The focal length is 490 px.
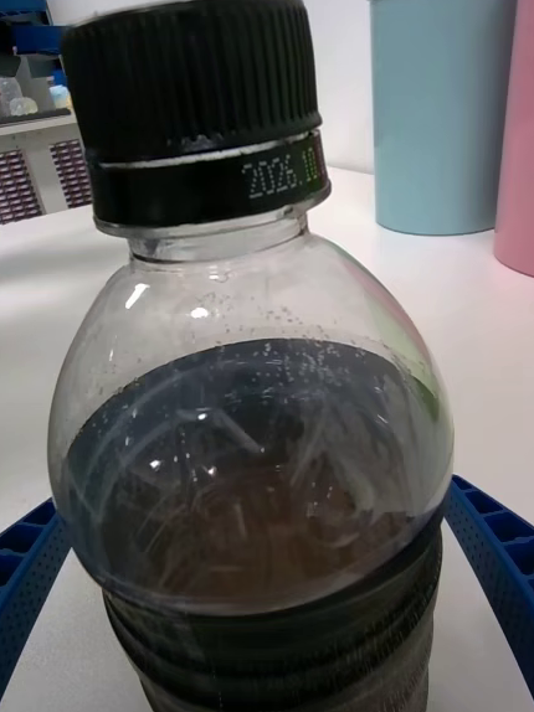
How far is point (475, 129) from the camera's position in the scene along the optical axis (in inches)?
17.64

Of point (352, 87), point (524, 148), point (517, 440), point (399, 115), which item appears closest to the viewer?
point (517, 440)

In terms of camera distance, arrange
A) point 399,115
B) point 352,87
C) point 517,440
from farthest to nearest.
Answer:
point 352,87, point 399,115, point 517,440

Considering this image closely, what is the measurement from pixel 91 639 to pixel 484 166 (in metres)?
0.491

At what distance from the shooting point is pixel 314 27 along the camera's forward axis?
0.802 m

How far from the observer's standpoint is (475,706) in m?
0.150

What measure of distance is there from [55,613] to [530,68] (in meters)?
0.440

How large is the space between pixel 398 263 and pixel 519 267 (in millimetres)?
103

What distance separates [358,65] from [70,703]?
2.748 ft

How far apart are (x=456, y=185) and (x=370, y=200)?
19.6 cm

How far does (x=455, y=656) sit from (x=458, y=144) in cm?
43.7

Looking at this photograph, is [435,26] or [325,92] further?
[325,92]

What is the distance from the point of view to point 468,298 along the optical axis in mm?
385

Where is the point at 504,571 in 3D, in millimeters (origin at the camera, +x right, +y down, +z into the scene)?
(51, 47, 105)

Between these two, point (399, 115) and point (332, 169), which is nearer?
point (399, 115)

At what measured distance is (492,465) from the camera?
0.765 feet

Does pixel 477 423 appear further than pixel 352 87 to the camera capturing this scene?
No

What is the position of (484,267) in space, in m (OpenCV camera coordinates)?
(0.192, -0.079, 0.433)

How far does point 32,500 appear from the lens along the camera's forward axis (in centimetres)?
24.8

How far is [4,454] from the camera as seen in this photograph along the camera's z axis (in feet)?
0.928

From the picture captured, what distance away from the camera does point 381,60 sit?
0.467 metres

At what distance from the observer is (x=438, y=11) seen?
41.0cm

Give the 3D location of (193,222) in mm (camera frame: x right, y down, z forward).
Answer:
(-12, -22, 81)
